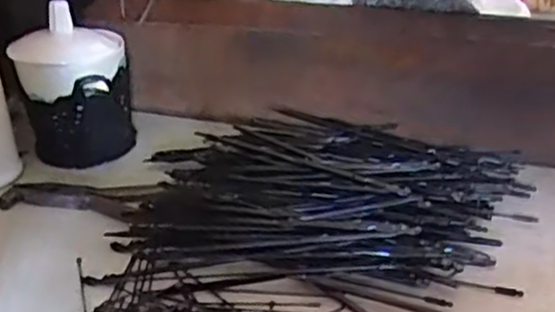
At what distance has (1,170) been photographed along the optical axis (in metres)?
0.587

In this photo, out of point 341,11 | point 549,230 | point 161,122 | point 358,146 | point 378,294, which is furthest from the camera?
point 161,122

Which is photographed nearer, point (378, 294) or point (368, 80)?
point (378, 294)

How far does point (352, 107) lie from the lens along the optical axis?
641 mm

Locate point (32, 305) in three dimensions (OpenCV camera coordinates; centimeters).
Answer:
(-15.6, 9.5, 46.0)

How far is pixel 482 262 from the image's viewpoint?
1.544 feet

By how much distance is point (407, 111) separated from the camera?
62.9 centimetres

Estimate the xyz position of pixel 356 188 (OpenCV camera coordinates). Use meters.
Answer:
(0.055, 0.023, 0.501)

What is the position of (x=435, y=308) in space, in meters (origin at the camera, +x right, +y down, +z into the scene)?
(0.094, 0.091, 0.430)

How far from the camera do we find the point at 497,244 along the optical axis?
0.477m

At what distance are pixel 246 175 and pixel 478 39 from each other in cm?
21.6

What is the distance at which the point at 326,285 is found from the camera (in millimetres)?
448

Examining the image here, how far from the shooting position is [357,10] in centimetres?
61.4

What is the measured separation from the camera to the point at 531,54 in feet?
1.880

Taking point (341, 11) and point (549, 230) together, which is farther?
point (341, 11)

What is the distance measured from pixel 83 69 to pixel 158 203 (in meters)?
0.129

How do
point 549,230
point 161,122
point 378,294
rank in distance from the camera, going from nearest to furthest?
point 378,294 → point 549,230 → point 161,122

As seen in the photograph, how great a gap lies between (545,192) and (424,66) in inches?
5.67

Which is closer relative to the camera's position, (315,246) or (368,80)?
(315,246)

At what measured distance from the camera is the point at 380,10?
1.993 ft

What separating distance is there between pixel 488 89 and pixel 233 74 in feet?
0.744

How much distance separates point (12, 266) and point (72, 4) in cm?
22.0

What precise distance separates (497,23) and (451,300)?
244 millimetres
